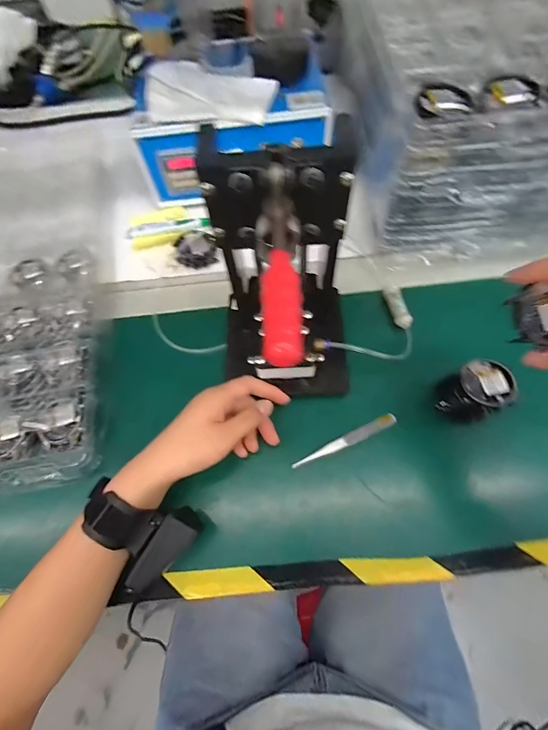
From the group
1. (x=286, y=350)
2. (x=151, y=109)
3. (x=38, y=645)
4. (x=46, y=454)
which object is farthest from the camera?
(x=151, y=109)

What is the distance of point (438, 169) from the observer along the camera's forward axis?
324mm

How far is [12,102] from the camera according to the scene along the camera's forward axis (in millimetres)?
616

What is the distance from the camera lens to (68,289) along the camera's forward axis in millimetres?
412

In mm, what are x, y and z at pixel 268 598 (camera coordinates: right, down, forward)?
(-7, 304, 448)

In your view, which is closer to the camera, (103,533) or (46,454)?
(103,533)

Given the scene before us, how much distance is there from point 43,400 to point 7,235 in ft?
0.884

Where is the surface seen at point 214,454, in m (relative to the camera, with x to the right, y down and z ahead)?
(-0.052, 0.078, 0.302)

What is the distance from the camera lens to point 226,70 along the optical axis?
436mm

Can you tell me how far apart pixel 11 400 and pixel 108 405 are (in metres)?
0.092

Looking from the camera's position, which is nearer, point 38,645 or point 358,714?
point 38,645

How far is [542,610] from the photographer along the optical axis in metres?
0.850

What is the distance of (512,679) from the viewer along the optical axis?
818mm

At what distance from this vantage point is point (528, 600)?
34.24 inches

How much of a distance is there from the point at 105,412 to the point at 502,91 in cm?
47.6

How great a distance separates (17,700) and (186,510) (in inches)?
6.92

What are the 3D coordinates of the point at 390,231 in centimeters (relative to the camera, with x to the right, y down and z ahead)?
(13.1, -15.0, 39.1)

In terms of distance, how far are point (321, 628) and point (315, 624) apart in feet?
0.042

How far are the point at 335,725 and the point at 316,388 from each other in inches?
13.48

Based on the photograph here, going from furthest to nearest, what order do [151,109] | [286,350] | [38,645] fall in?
[151,109]
[38,645]
[286,350]

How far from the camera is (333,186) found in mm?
214

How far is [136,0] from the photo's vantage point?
1.064ft

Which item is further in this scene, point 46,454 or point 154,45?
point 154,45
